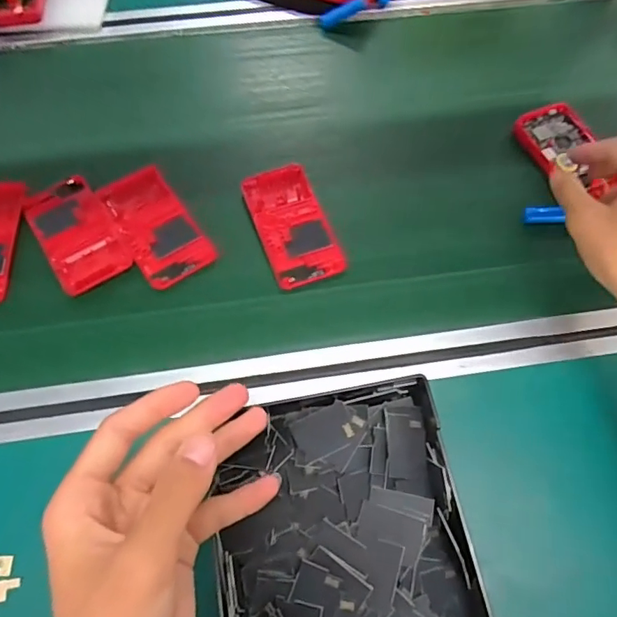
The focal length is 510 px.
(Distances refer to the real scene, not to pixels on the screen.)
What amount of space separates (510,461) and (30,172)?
0.592m

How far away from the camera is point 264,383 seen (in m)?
0.411

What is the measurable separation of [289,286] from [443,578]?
9.77 inches

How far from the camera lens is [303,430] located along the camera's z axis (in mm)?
357

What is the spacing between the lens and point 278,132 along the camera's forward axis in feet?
1.901

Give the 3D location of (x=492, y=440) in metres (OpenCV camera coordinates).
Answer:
(0.146, 0.104, 0.409)

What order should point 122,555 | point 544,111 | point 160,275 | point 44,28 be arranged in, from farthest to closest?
point 44,28 > point 544,111 > point 160,275 > point 122,555

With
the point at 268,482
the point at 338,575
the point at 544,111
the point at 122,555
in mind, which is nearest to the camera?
the point at 122,555

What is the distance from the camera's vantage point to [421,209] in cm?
58.5

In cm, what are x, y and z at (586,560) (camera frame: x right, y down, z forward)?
(20.4, 18.5, 37.7)

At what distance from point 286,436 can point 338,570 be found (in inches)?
3.53

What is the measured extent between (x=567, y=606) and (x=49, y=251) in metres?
0.498

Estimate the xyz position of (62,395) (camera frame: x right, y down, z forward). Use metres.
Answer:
(-0.192, 0.068, 0.402)

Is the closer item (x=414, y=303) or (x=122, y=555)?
(x=122, y=555)

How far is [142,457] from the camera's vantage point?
0.279 meters

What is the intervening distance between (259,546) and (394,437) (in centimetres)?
11.3

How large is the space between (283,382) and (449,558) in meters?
0.171

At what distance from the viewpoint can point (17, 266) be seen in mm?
456

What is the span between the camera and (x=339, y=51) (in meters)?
0.586

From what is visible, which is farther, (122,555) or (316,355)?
(316,355)

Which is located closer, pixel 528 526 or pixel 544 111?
pixel 528 526

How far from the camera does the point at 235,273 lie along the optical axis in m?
0.461

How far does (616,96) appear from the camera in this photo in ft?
2.187
